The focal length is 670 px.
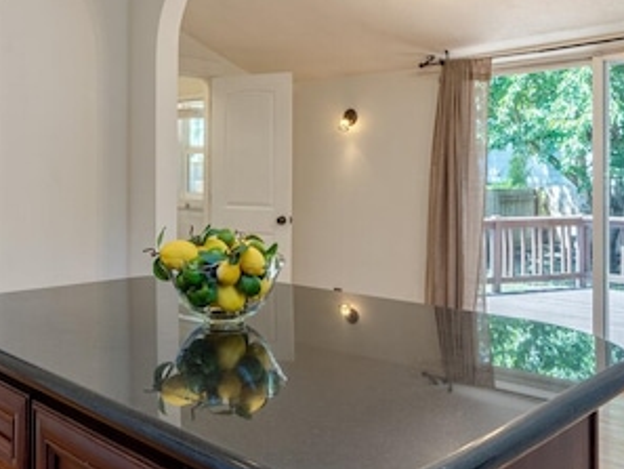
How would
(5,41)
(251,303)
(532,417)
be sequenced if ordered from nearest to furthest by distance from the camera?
(532,417) < (251,303) < (5,41)

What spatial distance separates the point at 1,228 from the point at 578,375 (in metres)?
2.58

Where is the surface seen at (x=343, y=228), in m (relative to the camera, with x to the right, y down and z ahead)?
(0.23, -0.06, 5.38)

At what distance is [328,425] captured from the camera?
84cm

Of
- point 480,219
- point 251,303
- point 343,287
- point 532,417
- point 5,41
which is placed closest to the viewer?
point 532,417

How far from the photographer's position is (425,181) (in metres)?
4.89

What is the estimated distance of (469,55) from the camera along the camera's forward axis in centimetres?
455

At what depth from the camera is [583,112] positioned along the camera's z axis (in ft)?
14.2

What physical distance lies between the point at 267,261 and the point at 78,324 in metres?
0.41

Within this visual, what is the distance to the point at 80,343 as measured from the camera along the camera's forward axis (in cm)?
118

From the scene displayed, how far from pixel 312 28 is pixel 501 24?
1192mm

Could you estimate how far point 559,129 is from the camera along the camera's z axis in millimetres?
4469

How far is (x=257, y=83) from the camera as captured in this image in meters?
4.70

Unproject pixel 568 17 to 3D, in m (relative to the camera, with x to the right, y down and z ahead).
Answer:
(1.44, -1.24, 3.95)

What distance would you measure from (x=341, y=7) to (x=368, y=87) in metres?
1.05

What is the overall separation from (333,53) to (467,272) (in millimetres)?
1795

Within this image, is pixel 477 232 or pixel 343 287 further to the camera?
pixel 343 287

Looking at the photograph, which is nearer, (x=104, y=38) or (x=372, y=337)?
(x=372, y=337)

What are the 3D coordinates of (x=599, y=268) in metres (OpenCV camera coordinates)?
(1.67, 0.19, 4.17)

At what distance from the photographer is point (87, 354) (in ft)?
3.66

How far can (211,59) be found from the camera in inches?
202

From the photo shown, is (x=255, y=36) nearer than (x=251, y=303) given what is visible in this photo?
No

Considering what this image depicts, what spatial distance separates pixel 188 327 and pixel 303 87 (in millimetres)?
4389
